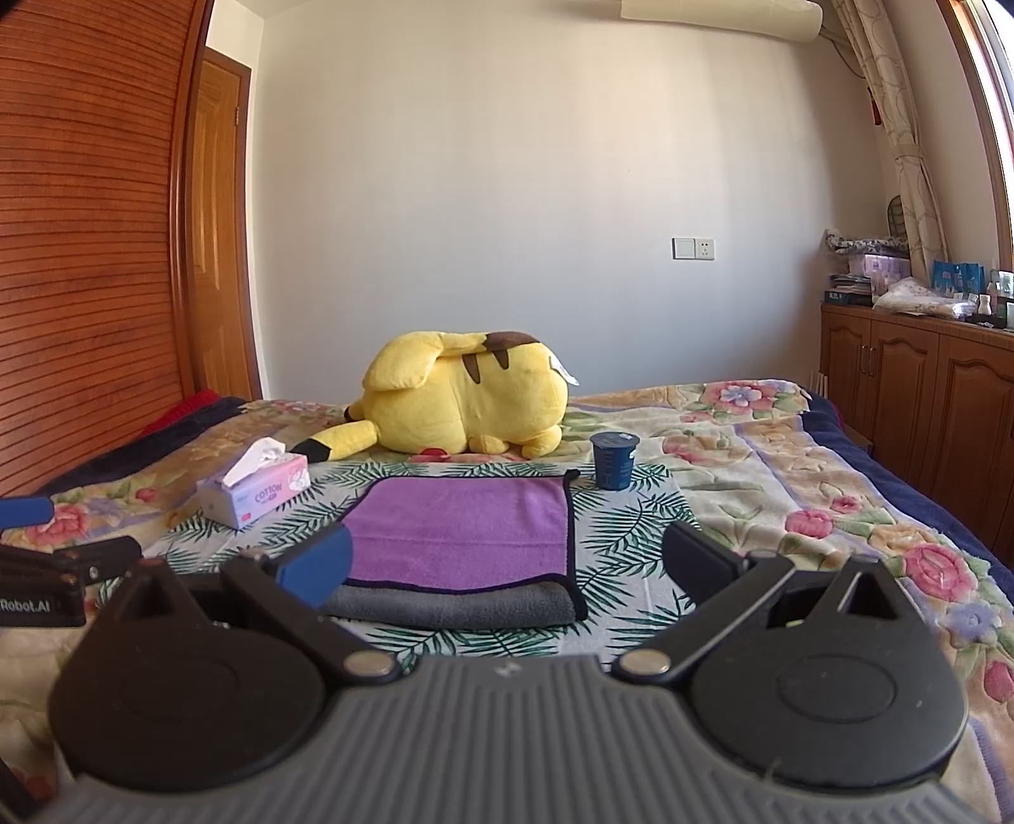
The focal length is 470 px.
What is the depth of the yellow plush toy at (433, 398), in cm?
86.7
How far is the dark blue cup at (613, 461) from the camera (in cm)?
63.9
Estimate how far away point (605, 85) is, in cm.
149.8
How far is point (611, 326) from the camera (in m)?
1.769
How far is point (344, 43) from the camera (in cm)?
153.2
